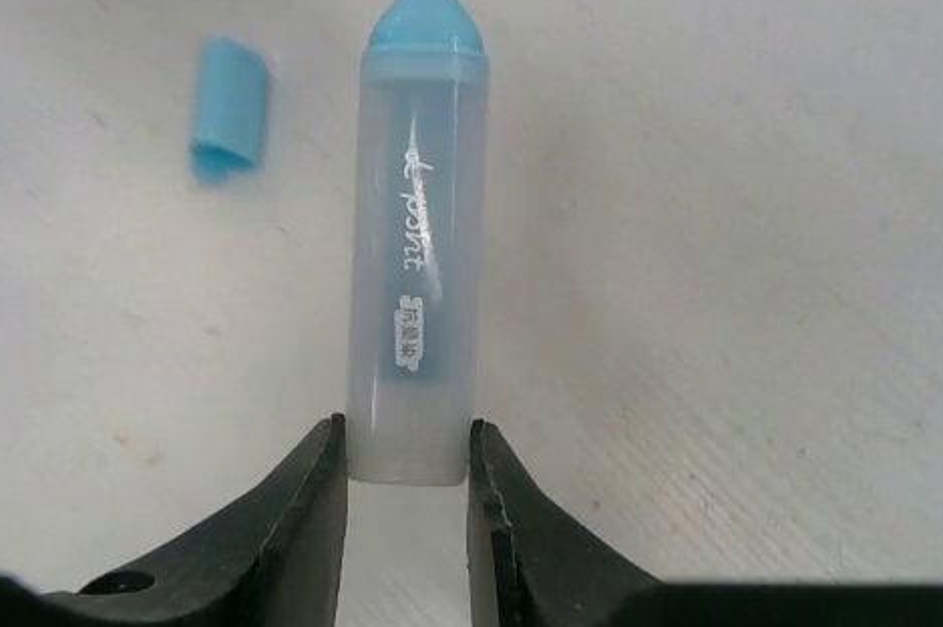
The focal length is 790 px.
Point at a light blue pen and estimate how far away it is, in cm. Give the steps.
Location: (423, 121)
Opposite edges: (355, 202), (482, 207)
Apparent size = √((482 − 355)² + (207 − 202)²) = 127 px
Physical size ≈ 2.3 cm
Distance = focal length × physical size ÷ apparent size = 790 × 2.3 ÷ 127 = 14.3 cm
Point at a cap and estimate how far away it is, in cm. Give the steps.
Location: (230, 113)
Opposite edges: (222, 177), (238, 42)
Apparent size = √((238 − 222)² + (177 − 42)²) = 136 px
Physical size ≈ 4.5 cm
Distance = focal length × physical size ÷ apparent size = 790 × 4.5 ÷ 136 = 26.1 cm
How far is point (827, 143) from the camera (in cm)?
23.2
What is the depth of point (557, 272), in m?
0.239
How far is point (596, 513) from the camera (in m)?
0.223
